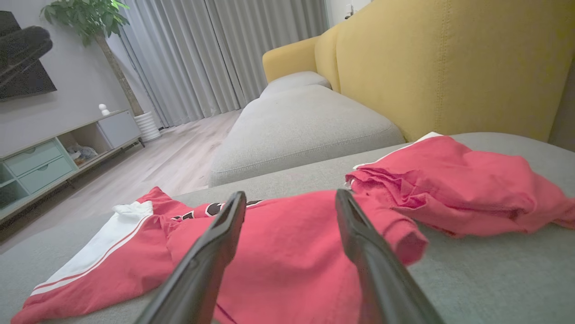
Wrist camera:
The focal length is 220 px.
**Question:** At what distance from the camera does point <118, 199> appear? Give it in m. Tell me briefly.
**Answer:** Seen from the camera, point <118, 199> lies at a depth of 1.497 m.

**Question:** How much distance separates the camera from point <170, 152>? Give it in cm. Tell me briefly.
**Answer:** The depth of point <170, 152> is 223.7 cm.

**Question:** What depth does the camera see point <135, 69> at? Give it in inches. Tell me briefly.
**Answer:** Looking through the camera, point <135, 69> is about 130.7 in away.

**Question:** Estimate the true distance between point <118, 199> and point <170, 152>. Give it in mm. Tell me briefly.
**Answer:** The real-world distance between point <118, 199> and point <170, 152> is approximately 850 mm.

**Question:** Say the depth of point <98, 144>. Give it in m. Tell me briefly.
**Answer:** From the lens, point <98, 144> is about 2.274 m away.

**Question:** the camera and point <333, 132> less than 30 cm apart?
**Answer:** no

